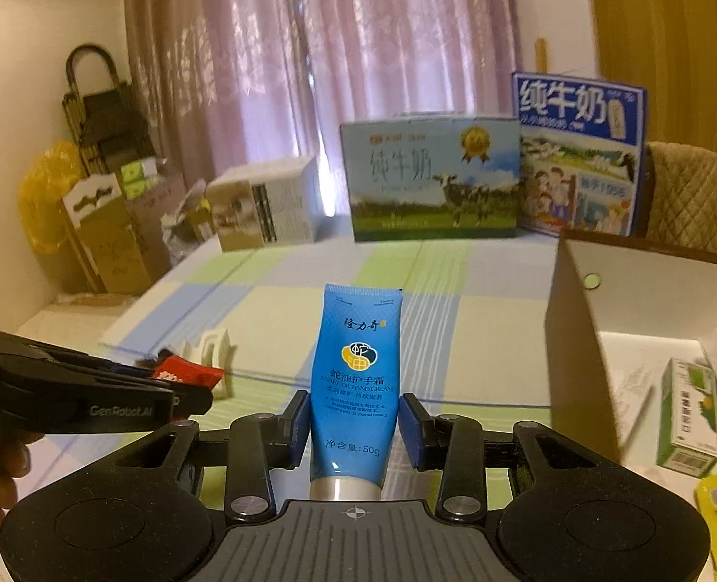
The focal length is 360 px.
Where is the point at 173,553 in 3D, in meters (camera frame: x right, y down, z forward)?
(-0.028, 0.039, 0.038)

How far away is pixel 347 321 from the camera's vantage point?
17.2 centimetres

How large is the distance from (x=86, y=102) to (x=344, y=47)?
1.328 meters

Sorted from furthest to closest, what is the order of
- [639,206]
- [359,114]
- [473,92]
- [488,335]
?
[359,114] > [473,92] > [639,206] > [488,335]

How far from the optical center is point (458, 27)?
1.101 metres

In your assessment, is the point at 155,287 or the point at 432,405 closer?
the point at 432,405

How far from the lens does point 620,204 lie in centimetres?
44.4

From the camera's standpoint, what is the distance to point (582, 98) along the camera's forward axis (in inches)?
16.30

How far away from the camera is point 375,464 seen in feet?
0.399

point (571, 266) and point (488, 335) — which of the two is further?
point (488, 335)

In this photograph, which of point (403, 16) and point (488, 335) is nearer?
point (488, 335)

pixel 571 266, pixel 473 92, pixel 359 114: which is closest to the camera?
pixel 571 266

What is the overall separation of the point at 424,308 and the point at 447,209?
20.8 centimetres

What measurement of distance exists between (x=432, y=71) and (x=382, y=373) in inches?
56.96

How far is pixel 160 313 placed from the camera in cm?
49.7

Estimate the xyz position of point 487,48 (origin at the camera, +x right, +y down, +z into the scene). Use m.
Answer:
(0.488, -0.932, 1.098)

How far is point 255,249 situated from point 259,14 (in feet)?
4.275

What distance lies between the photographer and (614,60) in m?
0.431

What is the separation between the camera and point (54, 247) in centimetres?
114.0

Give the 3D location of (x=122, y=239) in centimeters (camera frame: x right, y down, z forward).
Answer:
(-81.6, -19.0, 106.4)

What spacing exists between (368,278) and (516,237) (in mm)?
272

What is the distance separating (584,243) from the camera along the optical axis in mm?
308

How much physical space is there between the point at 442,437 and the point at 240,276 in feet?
1.687
